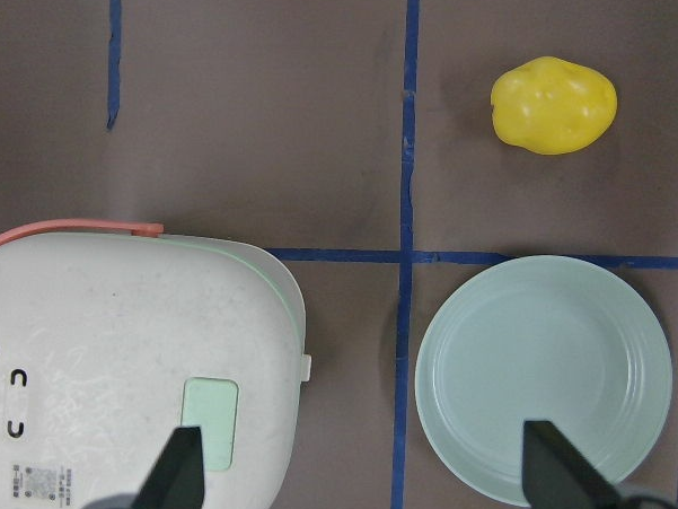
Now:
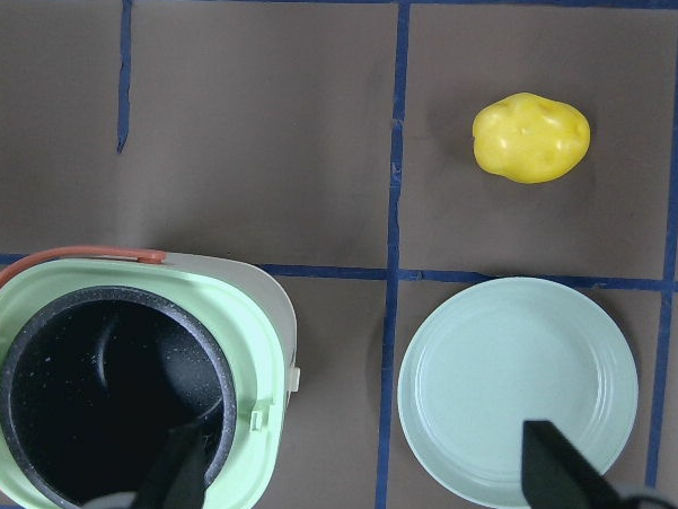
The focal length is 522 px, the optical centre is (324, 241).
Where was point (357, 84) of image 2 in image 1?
[365, 52]
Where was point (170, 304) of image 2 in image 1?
moved
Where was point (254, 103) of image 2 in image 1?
[255, 74]
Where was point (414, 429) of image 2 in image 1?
[433, 422]
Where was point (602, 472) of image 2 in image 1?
[637, 464]
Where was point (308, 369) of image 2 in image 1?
[318, 359]
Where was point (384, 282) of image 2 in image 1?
[397, 265]
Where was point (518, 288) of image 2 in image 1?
[542, 267]
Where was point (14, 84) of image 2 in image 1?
out of view
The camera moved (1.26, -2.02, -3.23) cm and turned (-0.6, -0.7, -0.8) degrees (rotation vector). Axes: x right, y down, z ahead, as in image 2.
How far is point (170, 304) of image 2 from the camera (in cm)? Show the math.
Match in image 1: it moved, so can't triangulate
Depth by eye ~ 28.6 cm
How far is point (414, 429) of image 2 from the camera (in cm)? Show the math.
Match in image 1: (433, 422)
Lens distortion: small
Corrected for the turn = (433, 422) rotated by (0.6, 0.7, 0.8) degrees = (437, 418)
Parallax in x = 437 - 414 = 23 px
Pixels from centre = 437 - 324 = 113 px
Depth = (focal length * move right - pixels from centre * move ahead) / parallax = (522 * 1.26 - 113 * (-3.23)) / 23 = (657.72 - (-364.99)) / 23 = 1022.71 / 23 = 44.5 cm
